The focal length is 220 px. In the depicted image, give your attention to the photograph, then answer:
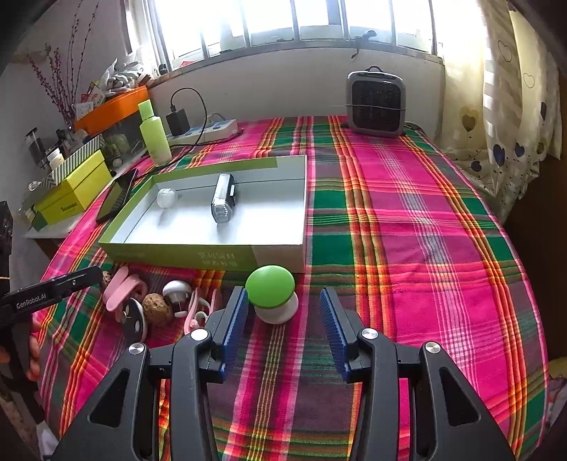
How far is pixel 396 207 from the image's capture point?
0.223 meters

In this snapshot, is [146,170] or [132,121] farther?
[132,121]

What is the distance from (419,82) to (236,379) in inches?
30.04

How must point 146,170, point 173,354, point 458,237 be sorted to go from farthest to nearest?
point 146,170
point 458,237
point 173,354

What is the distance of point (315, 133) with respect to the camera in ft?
1.339

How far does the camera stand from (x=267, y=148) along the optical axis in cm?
37.0

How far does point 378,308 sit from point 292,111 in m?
0.602

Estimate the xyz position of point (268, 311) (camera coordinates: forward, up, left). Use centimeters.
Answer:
(14.1, -4.9, 0.9)

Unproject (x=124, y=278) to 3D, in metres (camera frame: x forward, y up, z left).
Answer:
(0.173, -0.039, 0.156)

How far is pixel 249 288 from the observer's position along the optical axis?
0.143 m

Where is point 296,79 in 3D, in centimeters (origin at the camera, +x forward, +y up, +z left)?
(49.9, 44.7, -4.1)

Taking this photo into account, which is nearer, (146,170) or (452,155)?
(146,170)

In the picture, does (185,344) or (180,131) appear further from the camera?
(180,131)

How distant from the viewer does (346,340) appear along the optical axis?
74 millimetres

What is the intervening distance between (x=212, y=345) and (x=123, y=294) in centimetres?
14.8

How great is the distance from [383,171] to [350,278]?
187mm

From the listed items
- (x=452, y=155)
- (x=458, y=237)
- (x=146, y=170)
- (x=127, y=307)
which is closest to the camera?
(x=127, y=307)

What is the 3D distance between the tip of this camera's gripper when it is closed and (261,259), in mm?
49

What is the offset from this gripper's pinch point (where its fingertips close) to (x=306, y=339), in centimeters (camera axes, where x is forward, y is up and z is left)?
(1.2, -3.5, -1.6)

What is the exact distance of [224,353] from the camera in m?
0.071

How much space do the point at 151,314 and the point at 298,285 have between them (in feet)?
0.399

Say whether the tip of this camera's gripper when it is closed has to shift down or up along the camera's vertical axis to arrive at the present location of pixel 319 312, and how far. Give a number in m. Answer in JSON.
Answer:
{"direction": "down", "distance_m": 0.019}

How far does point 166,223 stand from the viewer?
0.255 m

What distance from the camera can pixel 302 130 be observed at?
1.401ft

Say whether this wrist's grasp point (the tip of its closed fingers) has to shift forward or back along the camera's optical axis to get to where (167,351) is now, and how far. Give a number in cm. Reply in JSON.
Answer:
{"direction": "back", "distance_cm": 6.0}

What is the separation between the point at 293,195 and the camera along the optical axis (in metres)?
0.255

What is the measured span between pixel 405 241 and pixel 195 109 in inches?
27.74
